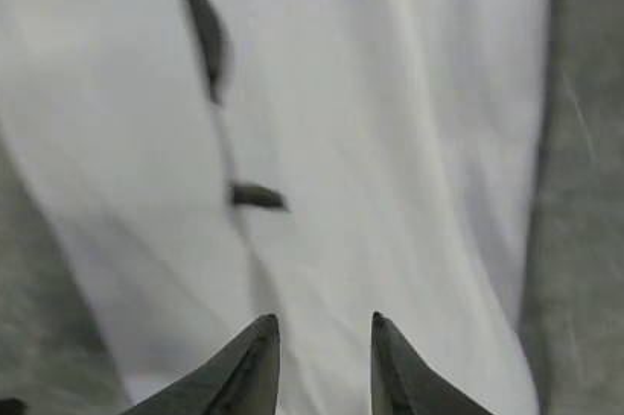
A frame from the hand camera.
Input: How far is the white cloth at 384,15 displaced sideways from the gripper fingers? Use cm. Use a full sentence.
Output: The side offset from the fingertips to the white cloth at 384,15 works out to 1.7 centimeters to the right.
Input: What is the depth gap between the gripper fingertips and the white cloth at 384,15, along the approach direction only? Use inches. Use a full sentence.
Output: Along the tool axis, the white cloth at 384,15 sits beyond the tool tip by 3.9 inches.
